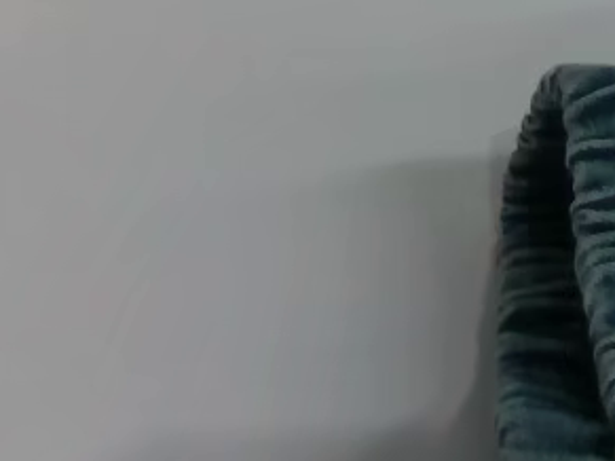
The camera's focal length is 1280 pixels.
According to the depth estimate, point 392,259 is 27.4 centimeters from the camera.
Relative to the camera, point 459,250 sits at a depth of 27.6 centimeters.
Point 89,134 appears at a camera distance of 29.1 centimeters.
